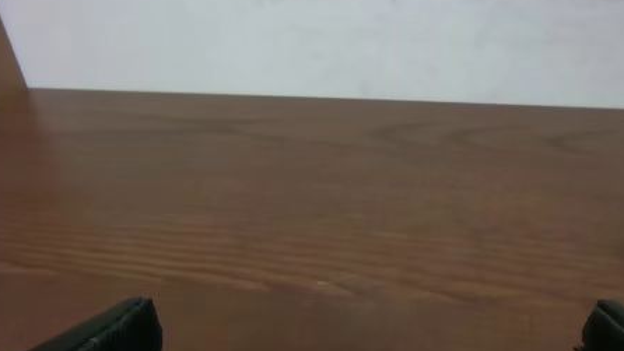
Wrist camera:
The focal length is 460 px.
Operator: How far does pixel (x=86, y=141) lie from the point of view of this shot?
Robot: 56 centimeters or so.
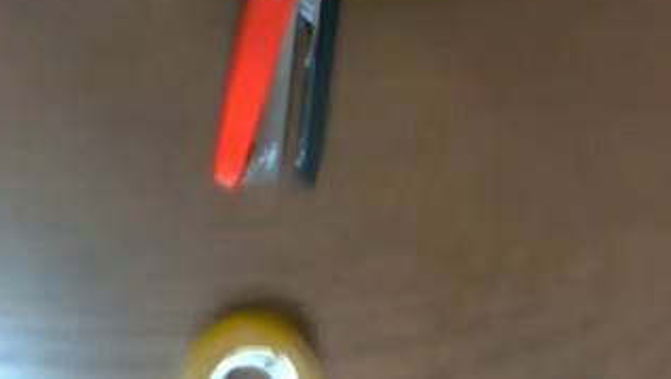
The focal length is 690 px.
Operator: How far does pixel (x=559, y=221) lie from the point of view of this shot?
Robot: 32 centimeters or so.
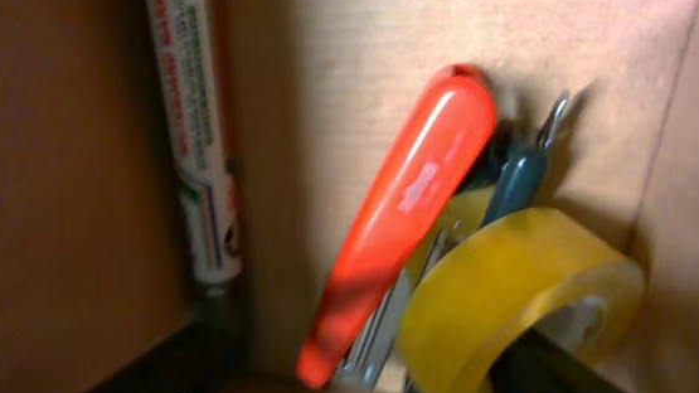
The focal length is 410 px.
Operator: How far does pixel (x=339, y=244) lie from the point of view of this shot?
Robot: 13 centimeters or so.
